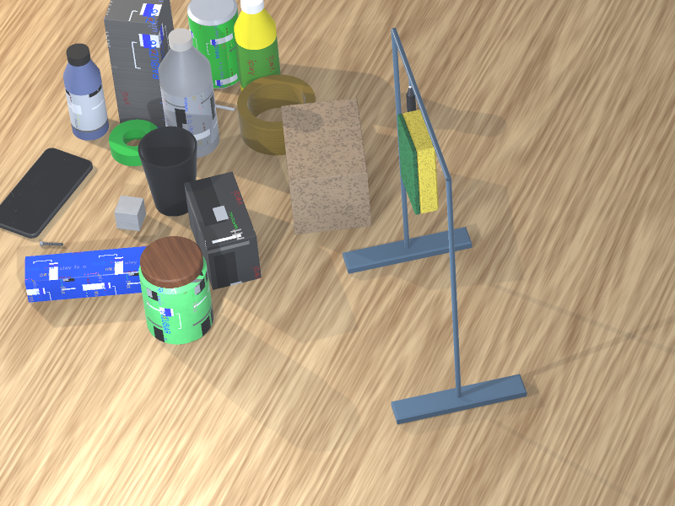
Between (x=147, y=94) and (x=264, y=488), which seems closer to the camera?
(x=264, y=488)

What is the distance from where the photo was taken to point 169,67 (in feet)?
12.511

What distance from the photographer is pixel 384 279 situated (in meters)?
3.741

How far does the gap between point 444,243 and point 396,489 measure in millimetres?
388

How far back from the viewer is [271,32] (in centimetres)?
389.8

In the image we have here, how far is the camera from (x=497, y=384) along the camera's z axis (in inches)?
141.62

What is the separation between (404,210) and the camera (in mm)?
3708

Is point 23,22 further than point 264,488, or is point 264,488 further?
point 23,22

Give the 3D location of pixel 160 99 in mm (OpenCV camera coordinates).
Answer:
(-230, -201, 3909)

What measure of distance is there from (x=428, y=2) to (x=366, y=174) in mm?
438

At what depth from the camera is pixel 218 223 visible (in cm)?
371.6

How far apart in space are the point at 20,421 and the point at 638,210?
82.4 centimetres

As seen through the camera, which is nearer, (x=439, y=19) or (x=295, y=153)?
(x=295, y=153)

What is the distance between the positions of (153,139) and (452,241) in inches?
22.56

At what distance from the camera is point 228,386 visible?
3636 millimetres

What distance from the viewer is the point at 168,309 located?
11.919 ft

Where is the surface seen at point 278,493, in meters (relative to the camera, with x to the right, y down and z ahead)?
(-0.069, 0.282, 3.517)

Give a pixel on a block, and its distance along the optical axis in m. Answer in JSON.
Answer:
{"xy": [130, 212], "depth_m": 3.804}
